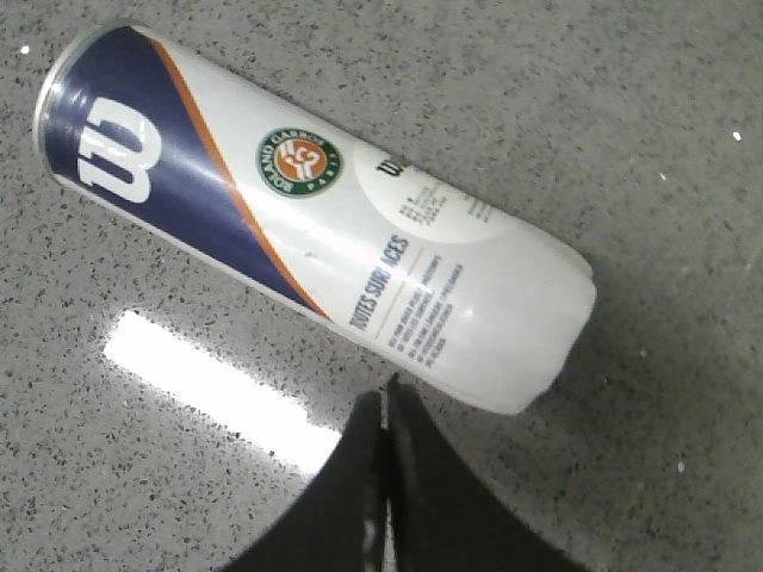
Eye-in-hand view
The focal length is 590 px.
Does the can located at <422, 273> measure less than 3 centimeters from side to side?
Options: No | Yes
No
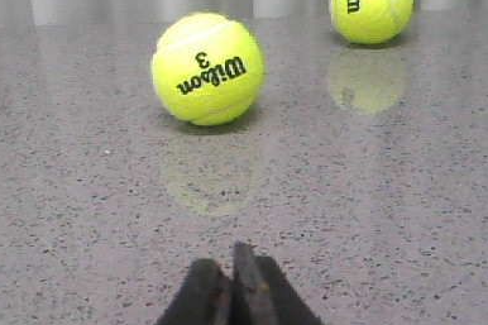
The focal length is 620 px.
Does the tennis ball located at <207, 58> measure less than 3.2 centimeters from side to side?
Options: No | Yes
No
